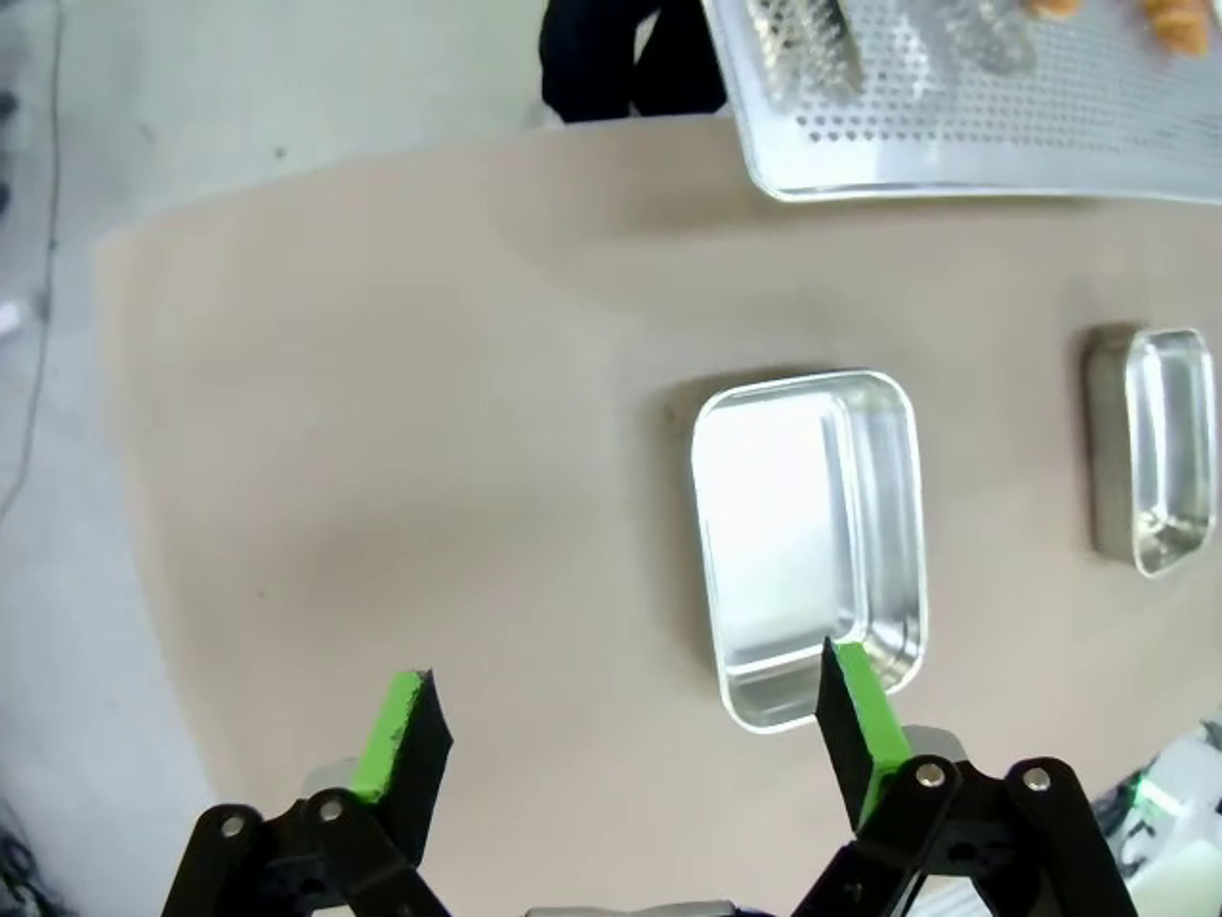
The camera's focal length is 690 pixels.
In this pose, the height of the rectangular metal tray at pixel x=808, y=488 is 1.8 inches.
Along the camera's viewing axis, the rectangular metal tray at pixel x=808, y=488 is 15.8 inches out.
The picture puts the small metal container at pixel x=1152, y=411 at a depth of 18.0 inches.
